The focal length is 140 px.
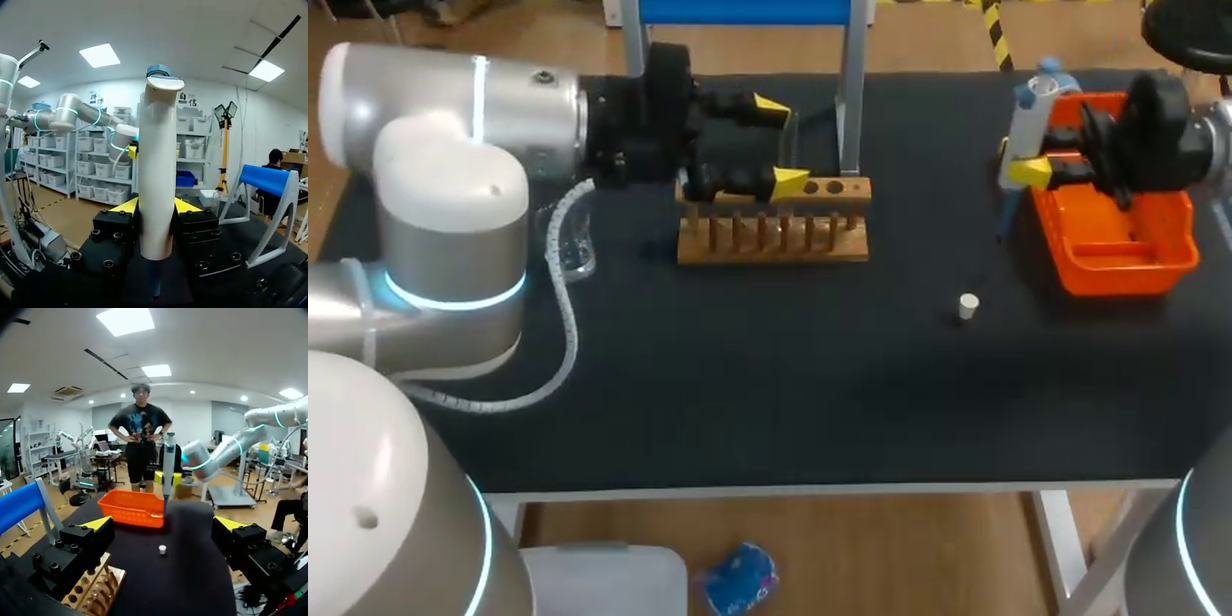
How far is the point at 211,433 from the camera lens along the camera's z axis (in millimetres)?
4946

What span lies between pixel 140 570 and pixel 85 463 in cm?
284.0

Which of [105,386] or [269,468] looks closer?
[269,468]

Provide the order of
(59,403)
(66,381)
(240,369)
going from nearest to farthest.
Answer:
1. (240,369)
2. (66,381)
3. (59,403)

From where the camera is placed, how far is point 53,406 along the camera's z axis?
368.2 centimetres

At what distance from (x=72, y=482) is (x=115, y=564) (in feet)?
10.069

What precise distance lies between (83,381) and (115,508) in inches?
144.41

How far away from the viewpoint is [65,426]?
14.713 ft

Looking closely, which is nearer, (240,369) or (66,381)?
(240,369)

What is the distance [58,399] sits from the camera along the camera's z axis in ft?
11.010

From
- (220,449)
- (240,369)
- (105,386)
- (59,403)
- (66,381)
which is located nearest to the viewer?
(220,449)

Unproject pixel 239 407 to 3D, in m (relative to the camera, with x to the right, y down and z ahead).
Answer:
(3.421, -2.289, 4.415)

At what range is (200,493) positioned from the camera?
251.2cm

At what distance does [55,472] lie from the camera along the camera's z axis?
3895 millimetres

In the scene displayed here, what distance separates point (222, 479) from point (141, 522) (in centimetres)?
335.0

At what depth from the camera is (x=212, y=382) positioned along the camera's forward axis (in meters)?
3.058

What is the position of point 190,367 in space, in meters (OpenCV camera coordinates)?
(0.770, -2.085, 2.399)

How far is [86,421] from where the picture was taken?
571.3 centimetres

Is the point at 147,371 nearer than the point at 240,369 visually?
No

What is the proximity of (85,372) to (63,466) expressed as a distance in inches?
141.90

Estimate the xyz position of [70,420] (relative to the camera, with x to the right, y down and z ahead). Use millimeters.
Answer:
(-3482, -1744, 4703)

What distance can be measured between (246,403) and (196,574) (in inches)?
229.94

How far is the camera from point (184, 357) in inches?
77.04
